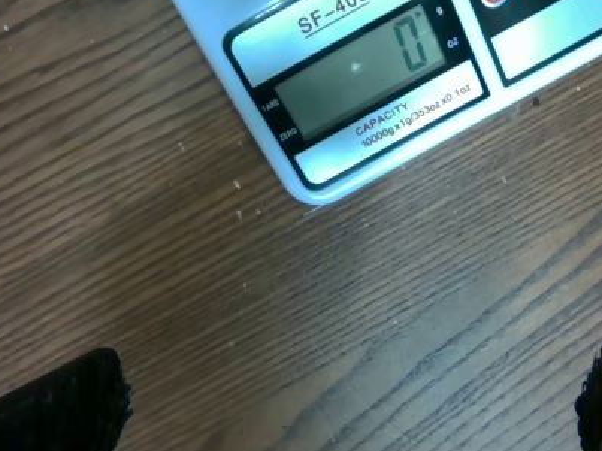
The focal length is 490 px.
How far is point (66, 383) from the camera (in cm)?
7.8
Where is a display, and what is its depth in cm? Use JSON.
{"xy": [357, 75], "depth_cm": 15.0}
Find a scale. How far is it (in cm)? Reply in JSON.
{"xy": [378, 38], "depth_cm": 14.8}
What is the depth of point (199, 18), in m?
0.14
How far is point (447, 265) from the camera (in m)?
0.19
